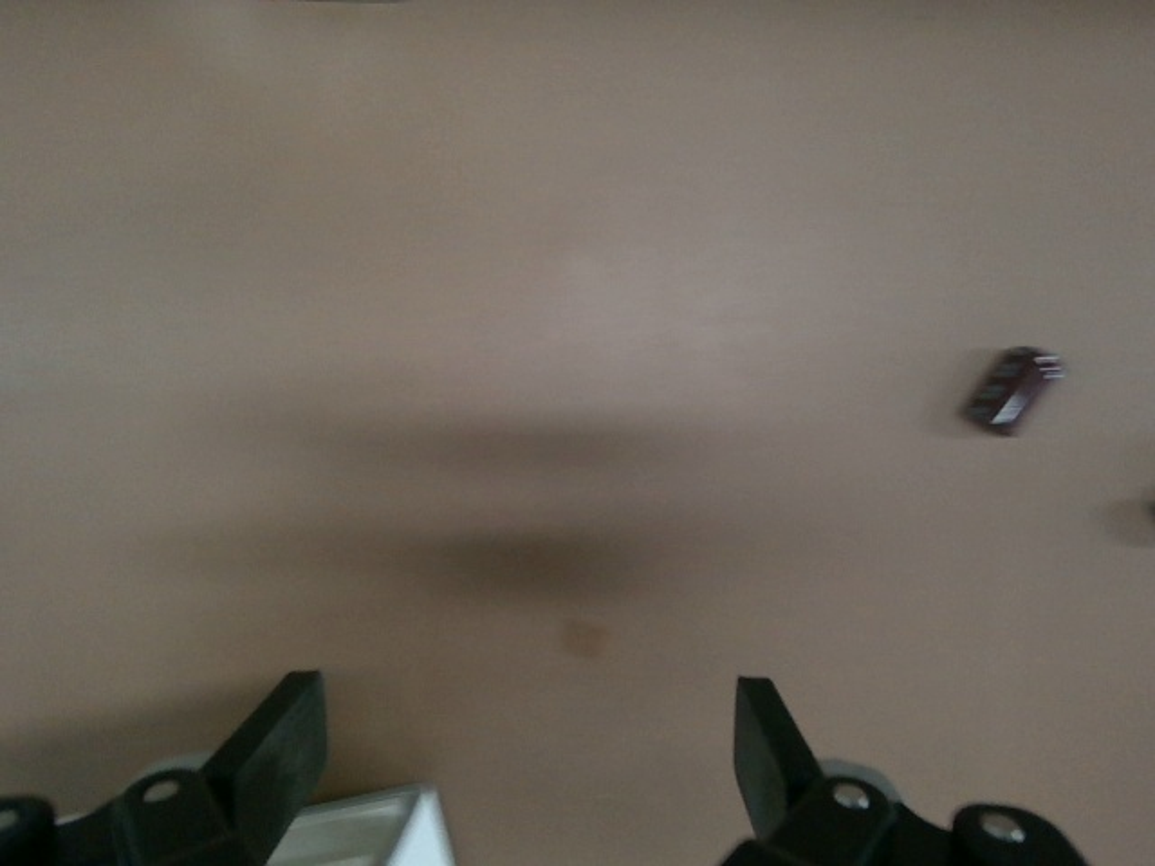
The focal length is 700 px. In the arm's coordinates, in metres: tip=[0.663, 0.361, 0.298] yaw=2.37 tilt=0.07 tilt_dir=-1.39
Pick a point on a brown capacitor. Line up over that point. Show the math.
Brown capacitor: pixel (1024, 370)
Spot straight below the gripper: (588, 492)
Error right in the picture ~ 0.266 m
Error up in the picture ~ 0.078 m
Picture right, in the arm's axes = (cos(yaw), sin(yaw)) = (cos(2.37), sin(2.37)) = (-0.717, 0.697)
Picture up, in the arm's axes = (-sin(yaw), cos(yaw)) = (-0.697, -0.717)
Move = error right * picture right + error up * picture up = 0.266 * (-0.717, 0.697) + 0.078 * (-0.697, -0.717) = (-0.245, 0.129) m
Target = tip + move = (0.663, 0.361) + (-0.245, 0.129) = (0.418, 0.490) m
Distance to move = sqrt((-0.245)**2 + 0.129**2) = 0.277 m
Lined up to begin with (within 0.02 m)? 0.277 >= 0.02, so no
